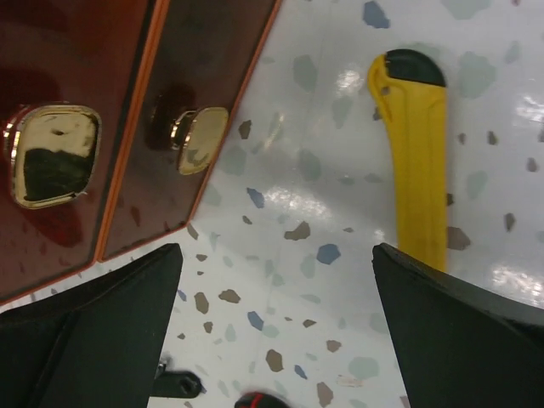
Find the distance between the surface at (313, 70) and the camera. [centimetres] About 17.6 centimeters.
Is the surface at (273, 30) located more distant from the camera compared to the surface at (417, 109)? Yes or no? Yes.
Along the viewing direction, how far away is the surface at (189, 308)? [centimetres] About 27.2 centimeters.
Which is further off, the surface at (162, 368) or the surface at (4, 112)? The surface at (162, 368).
